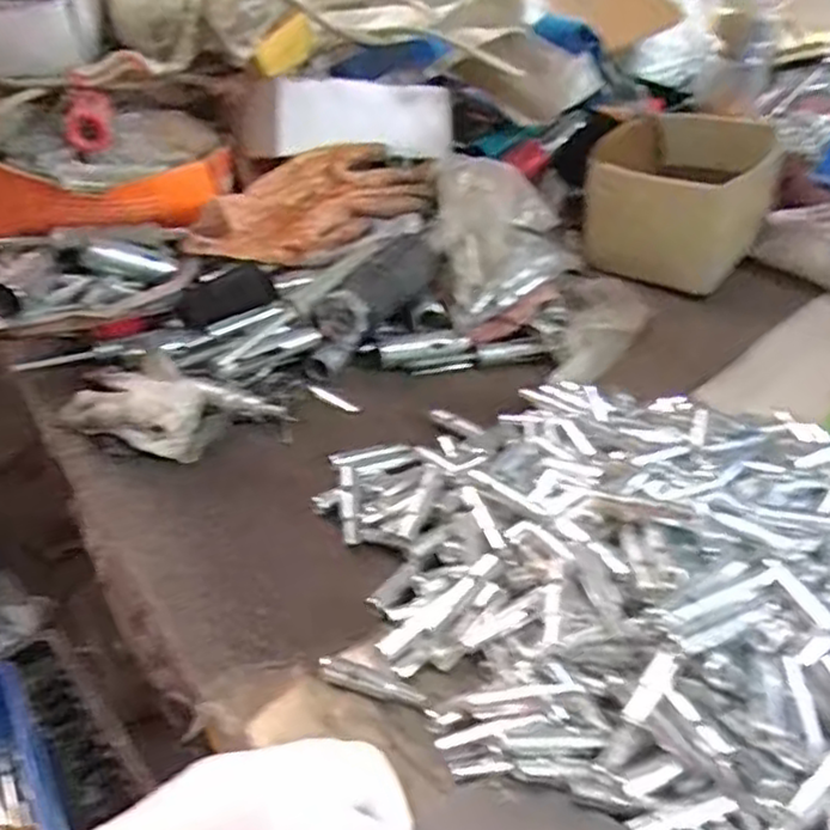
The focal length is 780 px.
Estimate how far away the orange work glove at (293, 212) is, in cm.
63.7
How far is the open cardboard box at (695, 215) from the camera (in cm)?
71.6
